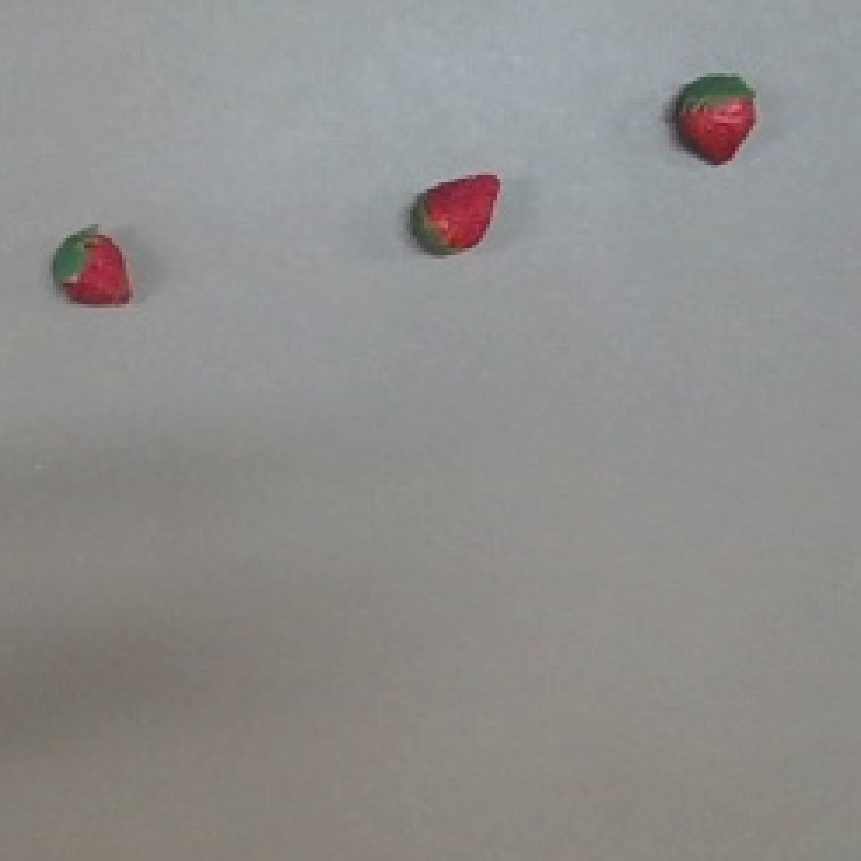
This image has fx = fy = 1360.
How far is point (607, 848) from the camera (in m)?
0.653
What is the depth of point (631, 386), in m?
0.615
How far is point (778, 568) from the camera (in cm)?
62.8
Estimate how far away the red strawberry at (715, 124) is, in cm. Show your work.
Actual size ~ 3.7 cm
Endpoints: (715, 75), (715, 162)
Size in pixels = 162 - 75 = 87 px
Depth = focal length * actual size / size in pixels = 1360 * 3.7 / 87 = 57.8 cm
